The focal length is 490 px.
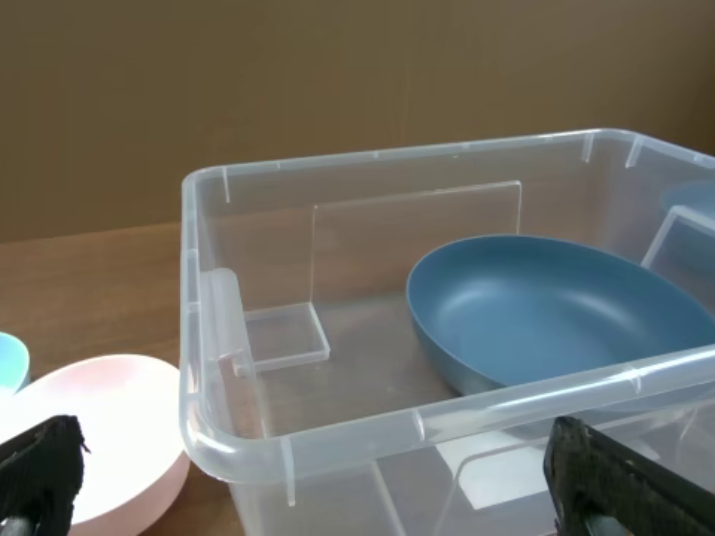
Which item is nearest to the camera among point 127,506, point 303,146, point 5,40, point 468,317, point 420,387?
point 127,506

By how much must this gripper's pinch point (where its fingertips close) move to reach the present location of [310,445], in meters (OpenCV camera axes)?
(-0.006, 0.020, 0.051)

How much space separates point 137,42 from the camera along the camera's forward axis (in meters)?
0.48

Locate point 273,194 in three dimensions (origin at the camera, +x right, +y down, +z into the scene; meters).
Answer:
(-0.067, -0.058, 0.376)

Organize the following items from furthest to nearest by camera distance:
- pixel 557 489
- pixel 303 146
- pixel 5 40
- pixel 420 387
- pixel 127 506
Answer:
pixel 303 146
pixel 5 40
pixel 420 387
pixel 127 506
pixel 557 489

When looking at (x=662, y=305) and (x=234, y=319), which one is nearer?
(x=234, y=319)

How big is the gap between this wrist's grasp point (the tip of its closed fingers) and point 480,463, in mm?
140

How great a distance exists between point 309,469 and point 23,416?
0.22m

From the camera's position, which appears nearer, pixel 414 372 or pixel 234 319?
pixel 234 319

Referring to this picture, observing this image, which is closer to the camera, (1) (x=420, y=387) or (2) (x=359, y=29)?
(1) (x=420, y=387)

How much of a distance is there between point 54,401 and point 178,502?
10.0 cm

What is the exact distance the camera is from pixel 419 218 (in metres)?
0.42

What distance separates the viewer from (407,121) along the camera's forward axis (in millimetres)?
617

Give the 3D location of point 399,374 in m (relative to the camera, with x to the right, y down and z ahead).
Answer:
(0.031, 0.080, 0.366)

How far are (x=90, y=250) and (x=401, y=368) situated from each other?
384 millimetres

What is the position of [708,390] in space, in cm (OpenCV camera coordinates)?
(15.2, 5.4, 22.2)

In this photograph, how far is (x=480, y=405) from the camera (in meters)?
0.16

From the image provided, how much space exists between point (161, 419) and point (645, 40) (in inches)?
28.76

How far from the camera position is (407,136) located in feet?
2.05

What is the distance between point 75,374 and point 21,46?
0.37 m

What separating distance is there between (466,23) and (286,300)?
15.64 inches

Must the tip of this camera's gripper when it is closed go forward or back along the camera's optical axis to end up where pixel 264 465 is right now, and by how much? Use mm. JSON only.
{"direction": "forward", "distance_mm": 46}

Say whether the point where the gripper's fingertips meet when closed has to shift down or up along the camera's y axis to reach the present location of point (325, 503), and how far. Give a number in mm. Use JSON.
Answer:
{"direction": "down", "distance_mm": 54}

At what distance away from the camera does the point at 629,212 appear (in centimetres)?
44.3

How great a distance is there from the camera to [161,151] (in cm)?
54.5

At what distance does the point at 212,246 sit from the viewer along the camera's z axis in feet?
1.16

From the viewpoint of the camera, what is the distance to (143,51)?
0.49 meters
